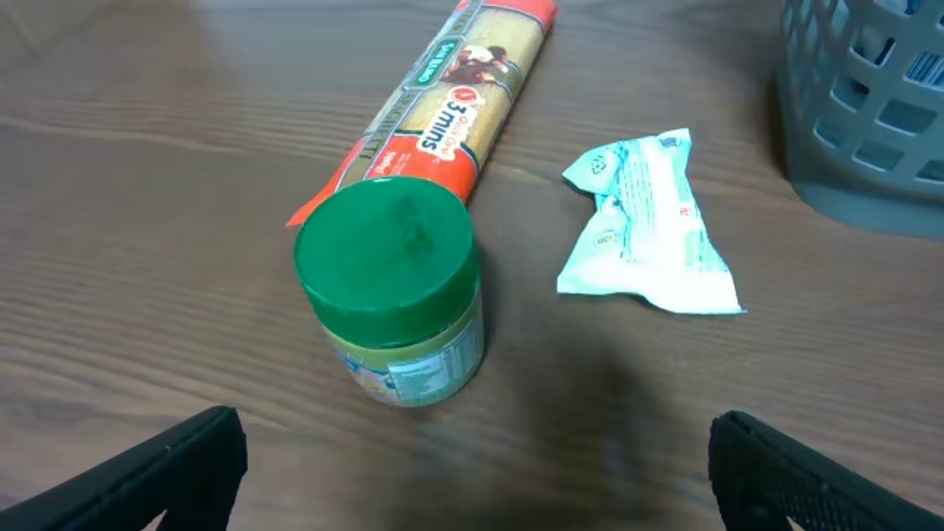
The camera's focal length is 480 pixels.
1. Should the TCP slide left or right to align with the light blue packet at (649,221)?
Looks like right.
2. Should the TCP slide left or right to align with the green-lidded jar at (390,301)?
Looks like left.
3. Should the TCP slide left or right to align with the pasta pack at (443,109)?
Looks like left.
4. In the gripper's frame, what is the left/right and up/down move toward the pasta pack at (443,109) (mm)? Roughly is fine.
Shift 20 mm left and 27 mm up.
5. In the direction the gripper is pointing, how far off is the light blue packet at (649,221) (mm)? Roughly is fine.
Roughly 142 mm.
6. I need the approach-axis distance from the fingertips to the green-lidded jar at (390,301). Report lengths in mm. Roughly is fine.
Around 64 mm forward.
